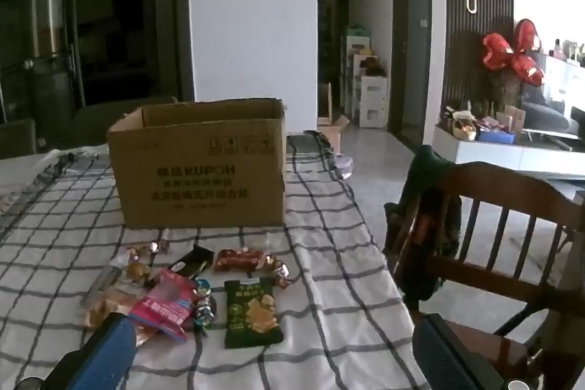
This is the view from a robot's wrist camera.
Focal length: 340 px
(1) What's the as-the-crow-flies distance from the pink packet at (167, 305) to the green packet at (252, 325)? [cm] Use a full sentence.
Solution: As the crow flies, the pink packet at (167, 305) to the green packet at (252, 325) is 8.2cm.
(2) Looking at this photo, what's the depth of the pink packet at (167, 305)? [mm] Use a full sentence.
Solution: The camera is separated from the pink packet at (167, 305) by 297mm.
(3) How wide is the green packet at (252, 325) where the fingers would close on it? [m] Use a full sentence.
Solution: The green packet at (252, 325) has a width of 0.046m.
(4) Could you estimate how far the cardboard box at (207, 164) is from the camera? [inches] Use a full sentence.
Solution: Along the camera's viewing axis, the cardboard box at (207, 164) is 16.4in out.
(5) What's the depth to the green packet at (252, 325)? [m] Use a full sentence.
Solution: Measured from the camera, the green packet at (252, 325) is 0.300m away.
